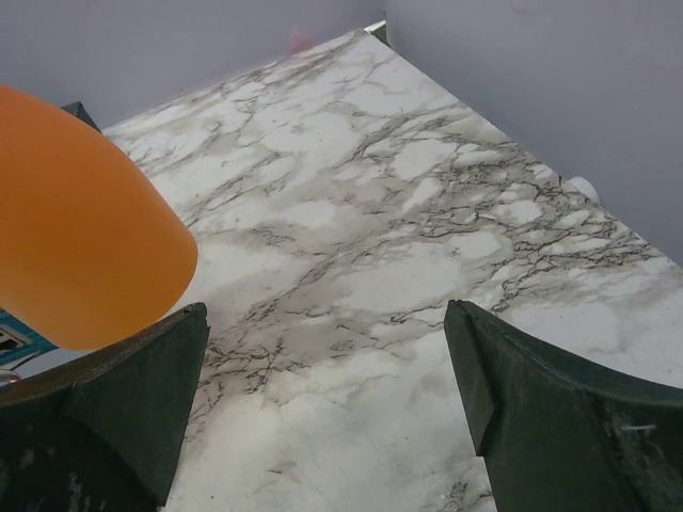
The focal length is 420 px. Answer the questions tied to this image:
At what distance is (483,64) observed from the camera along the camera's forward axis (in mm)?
390

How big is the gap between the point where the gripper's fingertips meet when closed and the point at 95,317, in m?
0.103

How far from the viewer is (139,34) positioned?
0.455m

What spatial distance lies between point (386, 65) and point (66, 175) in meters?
0.384

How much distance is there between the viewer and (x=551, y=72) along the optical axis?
1.045 feet

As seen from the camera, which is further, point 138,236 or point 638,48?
point 638,48

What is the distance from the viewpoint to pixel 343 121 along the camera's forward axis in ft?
1.315

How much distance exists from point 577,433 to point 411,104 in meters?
0.372

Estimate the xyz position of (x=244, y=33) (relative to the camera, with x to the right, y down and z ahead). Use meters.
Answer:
(-0.119, -0.268, 0.494)

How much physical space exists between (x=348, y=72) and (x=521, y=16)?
0.193 m

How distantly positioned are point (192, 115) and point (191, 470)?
1.253ft

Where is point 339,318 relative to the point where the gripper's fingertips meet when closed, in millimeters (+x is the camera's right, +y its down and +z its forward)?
(3, 18, 113)

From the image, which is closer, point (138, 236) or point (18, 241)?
point (18, 241)

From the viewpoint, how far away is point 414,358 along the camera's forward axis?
0.235 metres

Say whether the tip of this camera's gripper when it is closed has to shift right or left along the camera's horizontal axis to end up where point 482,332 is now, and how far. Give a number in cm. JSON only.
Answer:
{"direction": "right", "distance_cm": 4.5}

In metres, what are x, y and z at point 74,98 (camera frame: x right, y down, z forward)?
(-0.309, -0.183, 0.471)

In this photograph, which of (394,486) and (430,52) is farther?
(430,52)

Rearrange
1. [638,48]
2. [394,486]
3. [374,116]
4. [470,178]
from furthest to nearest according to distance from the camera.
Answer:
[374,116], [470,178], [638,48], [394,486]

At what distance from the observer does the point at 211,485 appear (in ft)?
0.700

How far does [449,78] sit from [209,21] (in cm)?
27.9

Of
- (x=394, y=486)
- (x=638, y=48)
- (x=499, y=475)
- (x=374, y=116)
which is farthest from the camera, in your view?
(x=374, y=116)

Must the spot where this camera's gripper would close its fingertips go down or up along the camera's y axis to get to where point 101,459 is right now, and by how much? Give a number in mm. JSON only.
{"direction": "down", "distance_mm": 22}

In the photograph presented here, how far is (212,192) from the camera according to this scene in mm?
371

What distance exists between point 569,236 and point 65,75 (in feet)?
1.718

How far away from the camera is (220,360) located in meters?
0.260

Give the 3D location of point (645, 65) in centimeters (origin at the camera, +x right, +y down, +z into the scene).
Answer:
(18.1, -11.7, 24.9)

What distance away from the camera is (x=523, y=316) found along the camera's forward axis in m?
0.238
